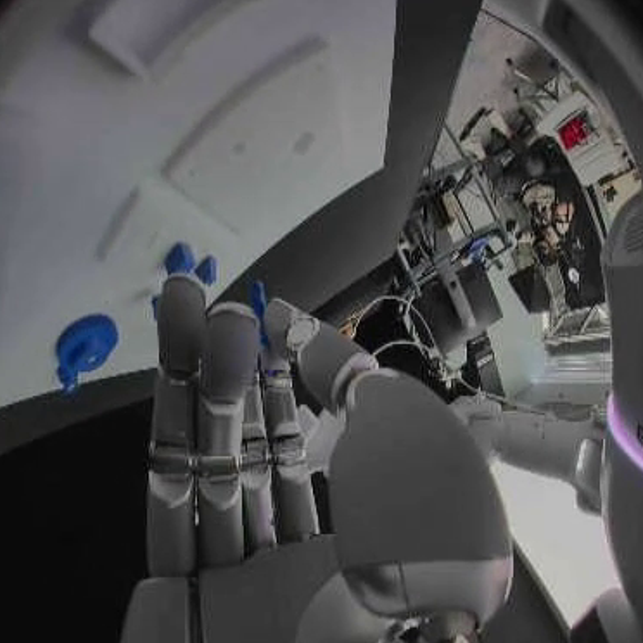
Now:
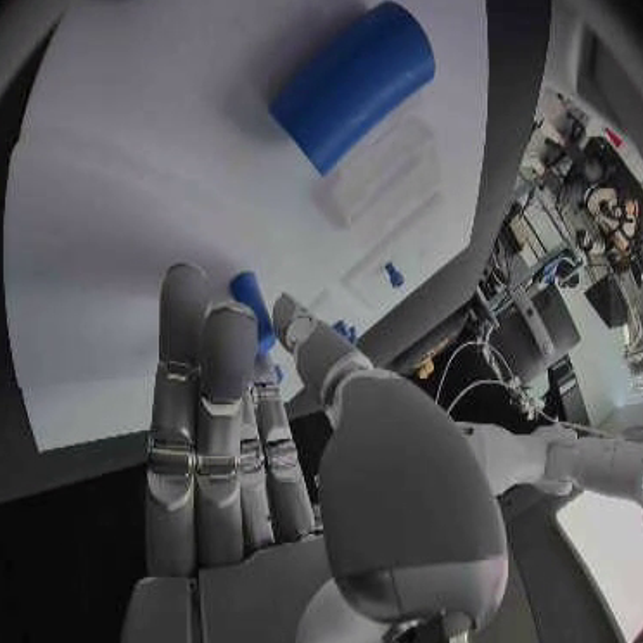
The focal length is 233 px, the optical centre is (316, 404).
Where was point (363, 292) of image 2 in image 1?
[213, 202]
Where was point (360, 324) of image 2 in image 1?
[228, 257]
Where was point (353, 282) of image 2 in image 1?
[186, 180]
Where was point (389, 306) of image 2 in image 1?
[271, 237]
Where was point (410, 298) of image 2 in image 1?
[304, 231]
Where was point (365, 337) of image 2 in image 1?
[247, 281]
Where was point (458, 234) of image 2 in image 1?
[366, 141]
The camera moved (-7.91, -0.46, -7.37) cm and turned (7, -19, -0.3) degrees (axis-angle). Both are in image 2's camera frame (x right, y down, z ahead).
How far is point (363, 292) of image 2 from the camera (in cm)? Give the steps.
Same point in image 1: (213, 202)
Lens distortion: too large to triangulate
Depth by eye ≈ 25.1 cm
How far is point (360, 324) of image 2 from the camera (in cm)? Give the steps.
Same point in image 1: (228, 257)
Lens distortion: too large to triangulate
Depth by eye ≈ 33.2 cm
